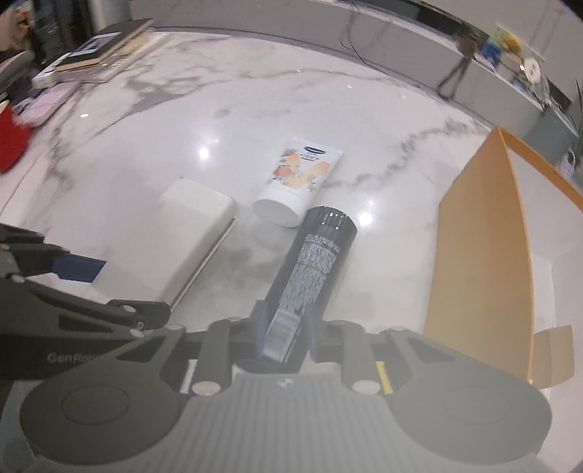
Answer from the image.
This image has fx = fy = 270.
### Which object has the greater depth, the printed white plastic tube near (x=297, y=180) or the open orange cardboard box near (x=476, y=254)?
The printed white plastic tube.

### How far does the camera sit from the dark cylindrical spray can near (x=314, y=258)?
About 18.6 cm.

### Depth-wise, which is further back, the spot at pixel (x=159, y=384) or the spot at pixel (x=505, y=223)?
The spot at pixel (x=505, y=223).

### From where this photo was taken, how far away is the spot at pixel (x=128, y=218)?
About 22.5 cm.

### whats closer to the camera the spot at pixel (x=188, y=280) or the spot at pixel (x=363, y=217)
The spot at pixel (x=188, y=280).

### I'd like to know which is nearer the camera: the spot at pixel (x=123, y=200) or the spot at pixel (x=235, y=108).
The spot at pixel (x=123, y=200).

